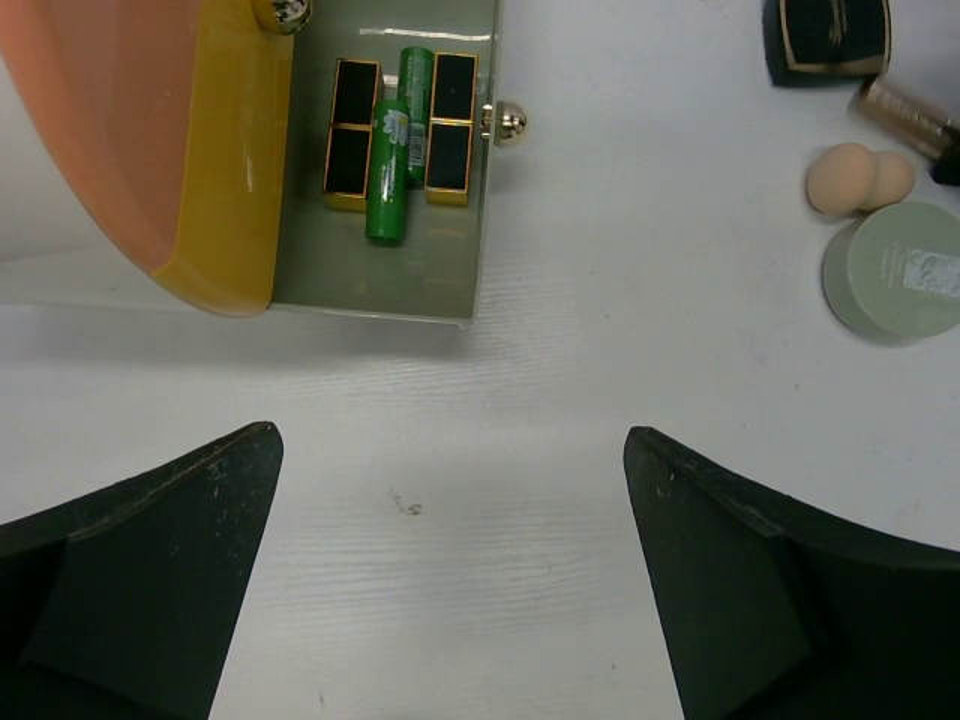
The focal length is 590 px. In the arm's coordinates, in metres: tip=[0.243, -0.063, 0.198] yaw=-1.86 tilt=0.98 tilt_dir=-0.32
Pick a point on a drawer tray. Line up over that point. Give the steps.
Drawer tray: pixel (452, 255)
Where the gripper would land: (452, 430)
Gap right in the picture ≈ -0.001 m
Gap up in the picture ≈ 0.094 m
Picture right, in the arm's axes = (cos(yaw), sin(yaw)) = (cos(-1.86), sin(-1.86)) = (-0.285, -0.958)
Picture up, in the arm's axes = (-sin(yaw), cos(yaw)) = (0.958, -0.285)
Move = gap right × picture right + gap up × picture up = -0.001 × (-0.285, -0.958) + 0.094 × (0.958, -0.285) = (0.090, -0.026) m
Target = tip + move = (0.243, -0.063) + (0.090, -0.026) = (0.333, -0.089) m
Distance to move = √(0.090² + (-0.026)²) = 0.094 m
Lined up before moving (within 0.02 m)? 0.094 ≥ 0.02, so no
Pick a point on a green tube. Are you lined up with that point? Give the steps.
Green tube: pixel (398, 143)
Where the gripper would land: (452, 430)
Gap right in the picture ≈ -0.028 m
Gap up in the picture ≈ 0.142 m
Picture right, in the arm's axes = (cos(yaw), sin(yaw)) = (cos(-1.86), sin(-1.86)) = (-0.285, -0.958)
Picture up, in the arm's axes = (-sin(yaw), cos(yaw)) = (0.958, -0.285)
Move = gap right × picture right + gap up × picture up = -0.028 × (-0.285, -0.958) + 0.142 × (0.958, -0.285) = (0.144, -0.014) m
Target = tip + move = (0.243, -0.063) + (0.144, -0.014) = (0.387, -0.077) m
Distance to move = √(0.144² + (-0.014)²) = 0.145 m
Lined up (within 0.02 m)? 0.145 ≥ 0.02, so no
